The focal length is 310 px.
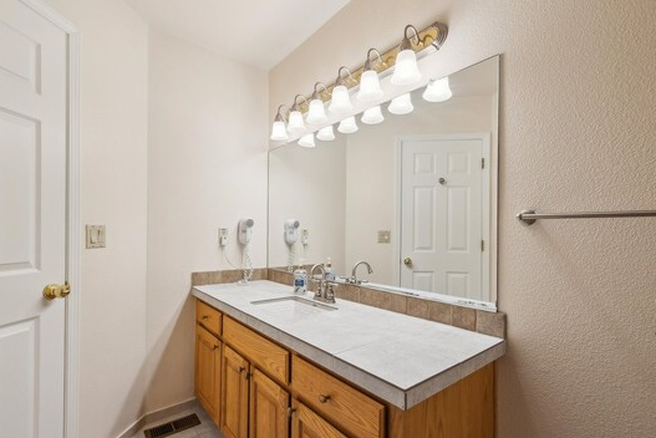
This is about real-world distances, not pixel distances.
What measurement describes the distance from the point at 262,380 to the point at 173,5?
2.01 metres

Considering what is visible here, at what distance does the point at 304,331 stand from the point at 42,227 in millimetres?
1143

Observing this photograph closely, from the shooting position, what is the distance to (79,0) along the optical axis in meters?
1.43

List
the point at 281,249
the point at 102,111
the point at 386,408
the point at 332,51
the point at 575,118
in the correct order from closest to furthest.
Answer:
the point at 386,408, the point at 575,118, the point at 102,111, the point at 332,51, the point at 281,249

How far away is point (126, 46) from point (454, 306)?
2.13 meters

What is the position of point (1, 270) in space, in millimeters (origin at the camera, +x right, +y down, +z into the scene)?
(-1193, 191, 1105)

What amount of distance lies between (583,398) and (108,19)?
254cm

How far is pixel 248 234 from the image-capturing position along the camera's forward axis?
2246 mm

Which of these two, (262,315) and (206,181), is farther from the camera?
(206,181)

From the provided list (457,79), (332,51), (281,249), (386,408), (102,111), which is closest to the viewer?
(386,408)

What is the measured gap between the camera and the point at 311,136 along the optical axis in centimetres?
204

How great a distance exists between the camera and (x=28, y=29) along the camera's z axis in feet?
3.95

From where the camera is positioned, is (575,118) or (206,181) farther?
(206,181)

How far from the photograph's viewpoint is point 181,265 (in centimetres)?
198

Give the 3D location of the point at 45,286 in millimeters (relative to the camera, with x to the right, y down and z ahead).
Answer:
(-1164, 282, 1245)

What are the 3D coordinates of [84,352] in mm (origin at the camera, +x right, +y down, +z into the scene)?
(-1172, 645, 1443)

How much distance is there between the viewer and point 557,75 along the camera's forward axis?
101cm

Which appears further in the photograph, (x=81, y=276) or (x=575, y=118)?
(x=81, y=276)

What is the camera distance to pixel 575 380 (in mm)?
928

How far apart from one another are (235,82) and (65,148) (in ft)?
4.18

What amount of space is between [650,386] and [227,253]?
209 cm

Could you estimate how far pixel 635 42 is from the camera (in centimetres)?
87

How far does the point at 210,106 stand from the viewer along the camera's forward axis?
2.16 meters
